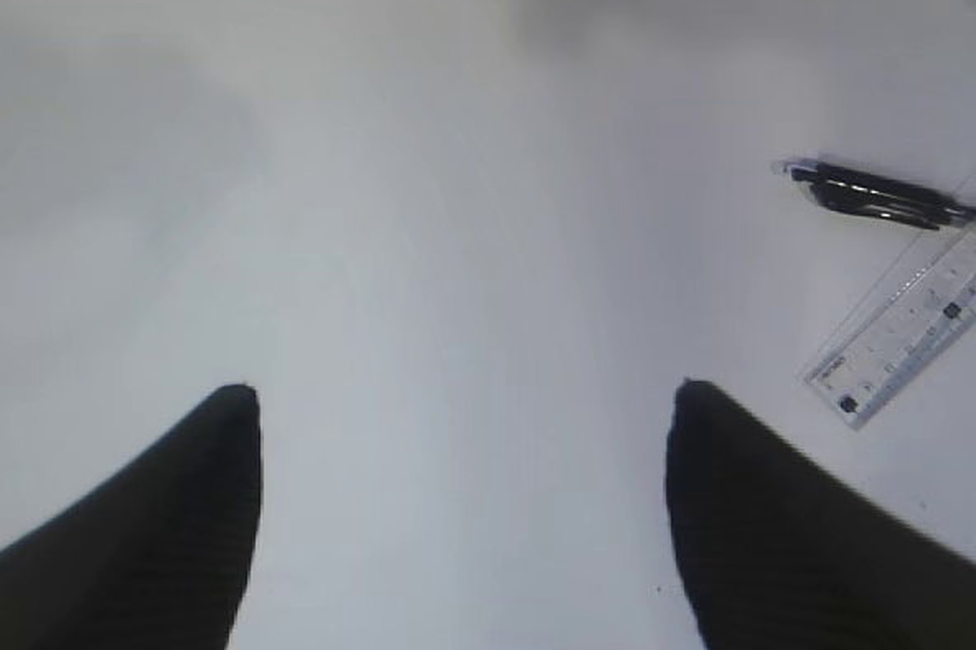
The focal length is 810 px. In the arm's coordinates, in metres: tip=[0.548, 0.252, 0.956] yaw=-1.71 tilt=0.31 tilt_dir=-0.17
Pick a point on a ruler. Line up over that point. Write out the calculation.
Ruler: pixel (868, 368)
Where the gripper would land: (453, 284)
Error right in the image ≈ 0.154 m
Error up in the image ≈ -0.031 m
Image right, in the arm's axes = (cos(yaw), sin(yaw)) = (cos(-1.71), sin(-1.71)) = (-0.139, -0.990)
Image up, in the arm's axes = (-sin(yaw), cos(yaw)) = (0.990, -0.139)
Move = error right × image right + error up × image up = 0.154 × (-0.139, -0.990) + (-0.031) × (0.990, -0.139) = (-0.052, -0.148) m
Goal = tip + move = (0.548, 0.252) + (-0.052, -0.148) = (0.496, 0.104) m
Length of the move = √((-0.052)² + (-0.148)²) = 0.157 m
Lined up already (within 0.02 m)? 0.157 ≥ 0.02, so no
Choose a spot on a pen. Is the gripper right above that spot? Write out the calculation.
Pen: pixel (849, 192)
Where the gripper would land: (453, 284)
Error right in the image ≈ 0.143 m
Error up in the image ≈ 0.035 m
Image right, in the arm's axes = (cos(yaw), sin(yaw)) = (cos(-1.71), sin(-1.71)) = (-0.139, -0.990)
Image up, in the arm's axes = (-sin(yaw), cos(yaw)) = (0.990, -0.139)
Move = error right × image right + error up × image up = 0.143 × (-0.139, -0.990) + 0.035 × (0.990, -0.139) = (0.015, -0.146) m
Goal = tip + move = (0.548, 0.252) + (0.015, -0.146) = (0.563, 0.106) m
Length of the move = √(0.015² + (-0.146)²) = 0.147 m
Lined up (within 0.02 m)? 0.147 ≥ 0.02, so no
